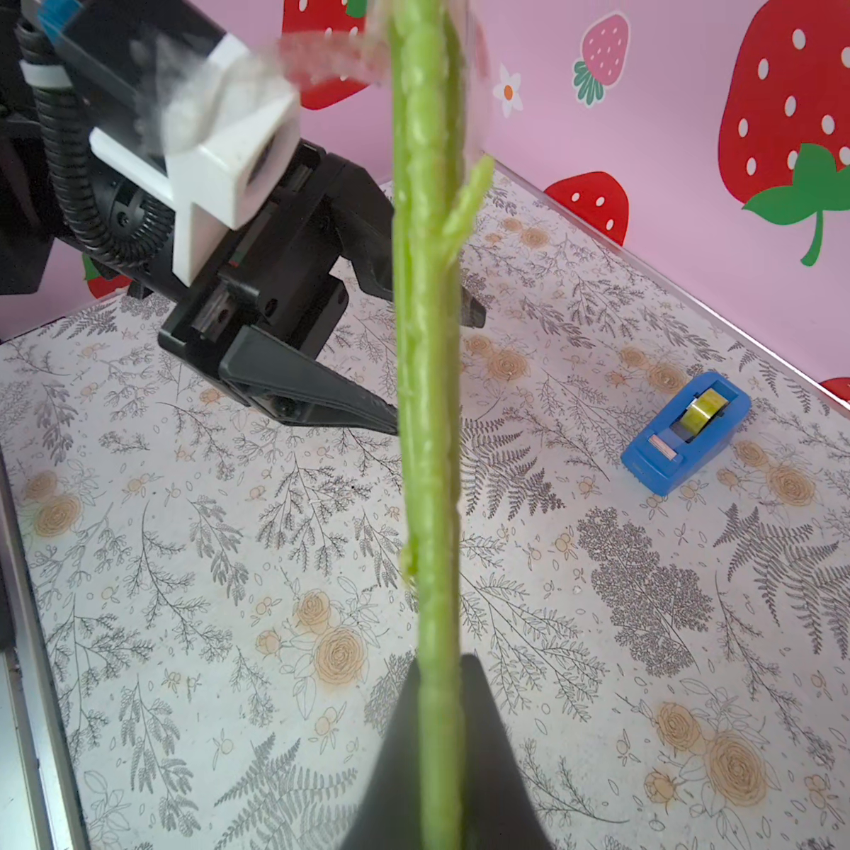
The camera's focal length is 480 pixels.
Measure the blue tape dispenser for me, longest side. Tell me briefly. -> The estimate for the length of the blue tape dispenser is 12.4 centimeters.
